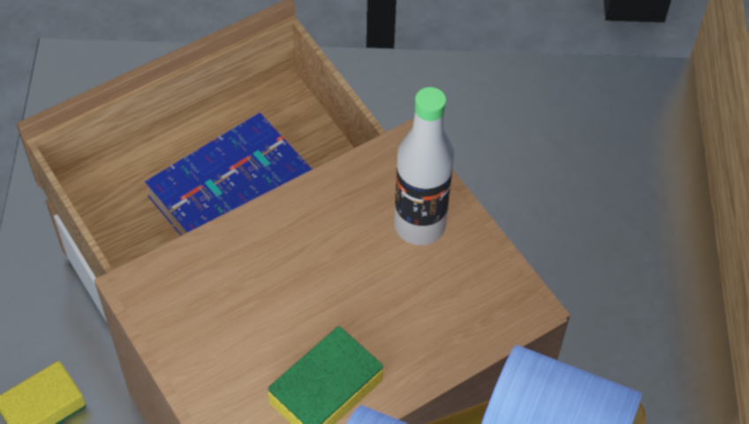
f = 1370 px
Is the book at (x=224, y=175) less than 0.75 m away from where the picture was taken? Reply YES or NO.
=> NO
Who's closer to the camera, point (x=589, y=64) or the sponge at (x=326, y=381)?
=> Of point (x=589, y=64) and the sponge at (x=326, y=381), the one in front from the camera's view is the sponge at (x=326, y=381).
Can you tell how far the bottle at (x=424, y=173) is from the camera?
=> Along the camera's viewing axis, the bottle at (x=424, y=173) is 1.4 m out.
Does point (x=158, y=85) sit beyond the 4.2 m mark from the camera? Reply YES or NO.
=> NO
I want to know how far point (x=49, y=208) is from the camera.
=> Point (x=49, y=208) appears at a camera distance of 1.8 m.
